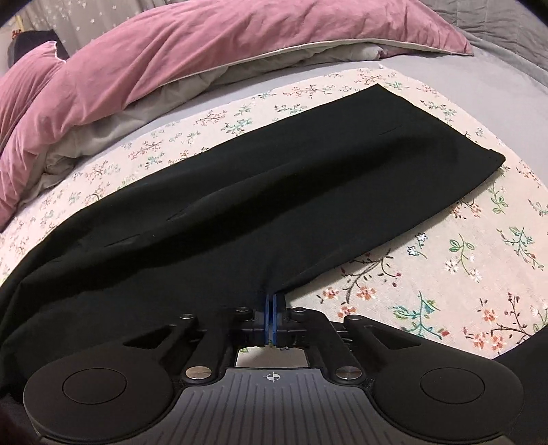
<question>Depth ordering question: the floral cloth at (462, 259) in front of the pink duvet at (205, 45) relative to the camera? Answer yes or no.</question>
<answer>Yes</answer>
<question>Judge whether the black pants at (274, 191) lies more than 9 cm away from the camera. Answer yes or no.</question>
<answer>Yes</answer>
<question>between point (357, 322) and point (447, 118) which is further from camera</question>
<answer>Point (447, 118)</answer>
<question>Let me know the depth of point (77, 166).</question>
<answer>38.9 cm</answer>
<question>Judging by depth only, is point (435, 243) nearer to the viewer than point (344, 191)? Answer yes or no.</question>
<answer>Yes</answer>
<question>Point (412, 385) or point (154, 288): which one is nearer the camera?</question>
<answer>Point (412, 385)</answer>
